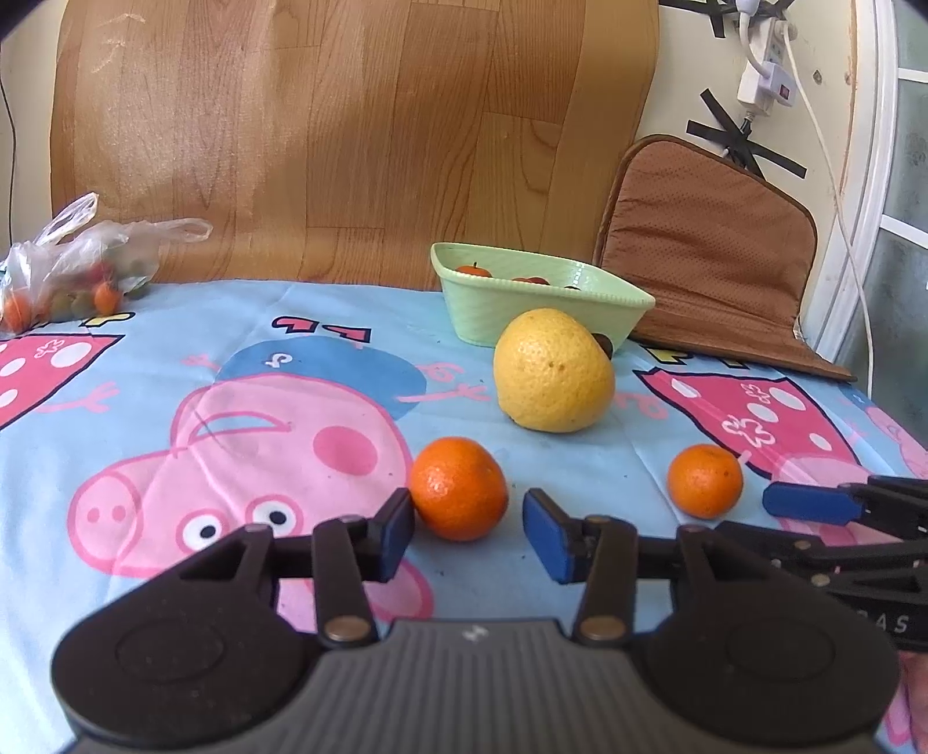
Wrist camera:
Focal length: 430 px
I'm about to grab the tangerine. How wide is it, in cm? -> About 3.1 centimeters across.
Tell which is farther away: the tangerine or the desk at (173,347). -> The desk is more distant.
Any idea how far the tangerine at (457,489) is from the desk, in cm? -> Around 24.1 centimeters, point to point.
